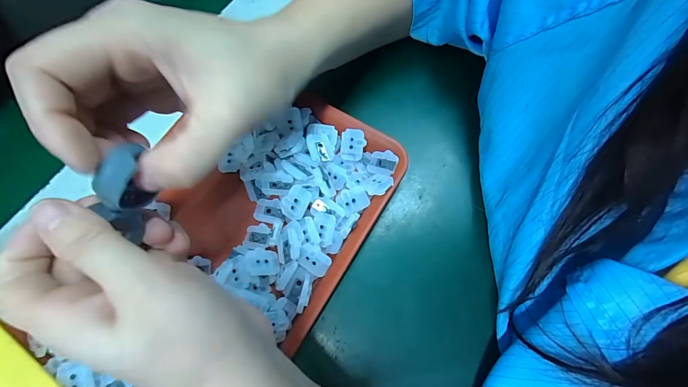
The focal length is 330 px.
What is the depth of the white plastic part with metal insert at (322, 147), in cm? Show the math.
Endpoints: (307, 147), (334, 147)
Physical size ~ 1.9 cm
Size in the image = 334 - 307 = 27 px
Depth = focal length * physical size / size in the image = 330 * 1.9 / 27 = 23.2 cm
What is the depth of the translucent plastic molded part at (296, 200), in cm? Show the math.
Endpoints: (304, 188), (285, 216)
Physical size ~ 2.2 cm
Size in the image = sqrt((304 - 285)**2 + (216 - 188)**2) = 34 px
Depth = focal length * physical size / size in the image = 330 * 2.2 / 34 = 21.4 cm
